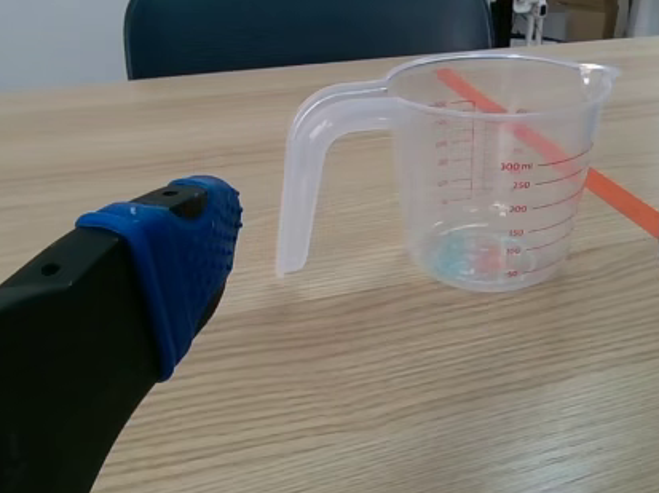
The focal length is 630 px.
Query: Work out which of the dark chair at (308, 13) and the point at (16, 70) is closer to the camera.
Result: dark chair at (308, 13)
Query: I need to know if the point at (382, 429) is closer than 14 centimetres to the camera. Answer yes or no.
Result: no
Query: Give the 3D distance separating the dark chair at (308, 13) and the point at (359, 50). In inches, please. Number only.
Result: 3
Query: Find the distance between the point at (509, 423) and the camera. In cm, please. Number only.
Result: 20
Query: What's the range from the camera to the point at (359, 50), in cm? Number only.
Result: 76
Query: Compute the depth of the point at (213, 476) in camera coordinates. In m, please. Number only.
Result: 0.20
